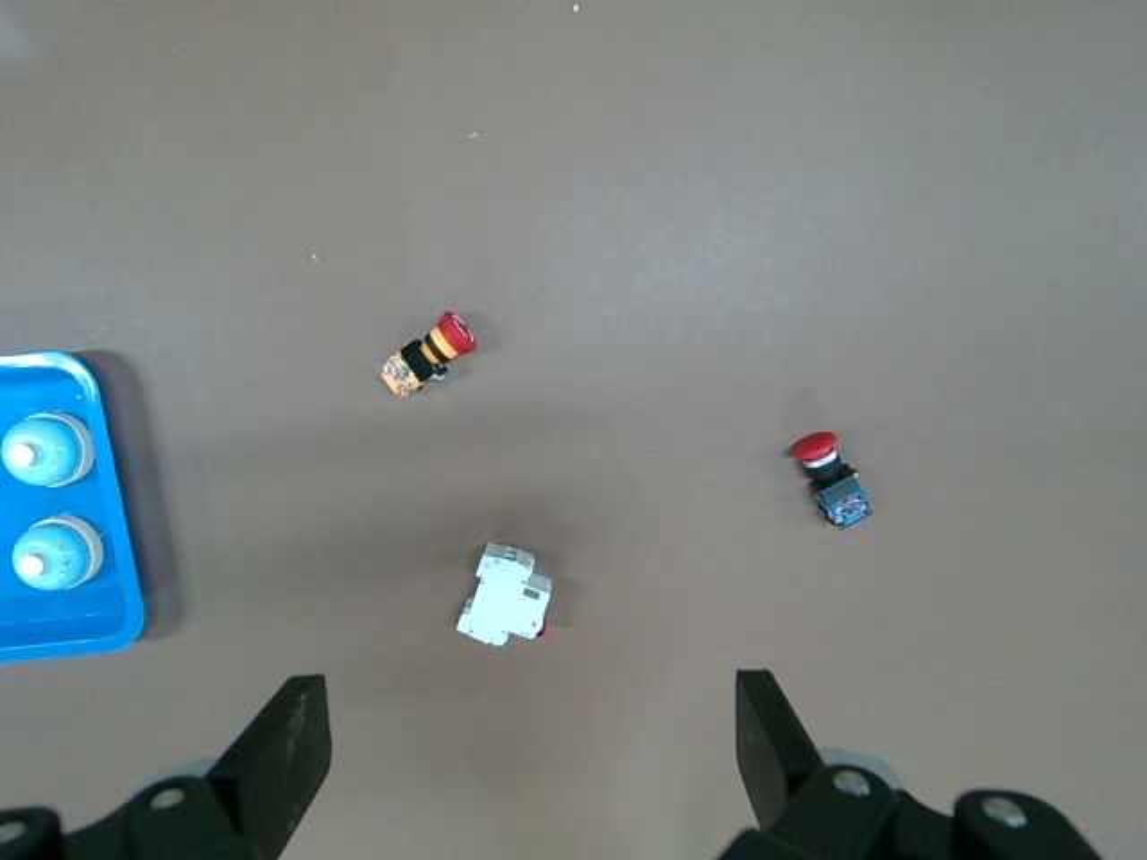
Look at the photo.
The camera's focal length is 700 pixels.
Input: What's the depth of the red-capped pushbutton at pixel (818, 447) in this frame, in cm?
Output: 57.0 centimetres.
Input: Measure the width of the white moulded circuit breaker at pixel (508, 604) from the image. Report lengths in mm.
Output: 59 millimetres.
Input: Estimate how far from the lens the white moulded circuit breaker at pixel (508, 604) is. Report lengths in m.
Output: 0.587 metres.
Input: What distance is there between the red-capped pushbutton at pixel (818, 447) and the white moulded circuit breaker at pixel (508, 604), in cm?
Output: 29.0 centimetres.
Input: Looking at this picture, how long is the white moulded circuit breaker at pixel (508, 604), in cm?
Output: 8.3 centimetres.
